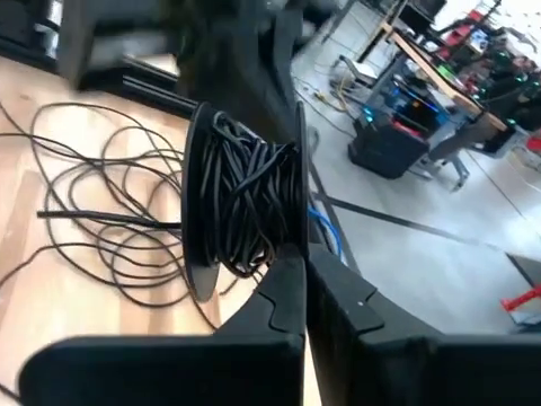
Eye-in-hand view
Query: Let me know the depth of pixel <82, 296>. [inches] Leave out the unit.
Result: 10.7
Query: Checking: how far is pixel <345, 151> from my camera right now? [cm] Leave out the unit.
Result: 282.3
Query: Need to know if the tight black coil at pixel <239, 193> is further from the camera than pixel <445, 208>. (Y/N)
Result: N
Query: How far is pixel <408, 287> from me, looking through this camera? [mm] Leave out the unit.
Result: 2029
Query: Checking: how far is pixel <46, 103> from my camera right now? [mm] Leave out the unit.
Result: 383
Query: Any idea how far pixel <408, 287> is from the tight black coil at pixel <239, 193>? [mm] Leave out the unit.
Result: 2116
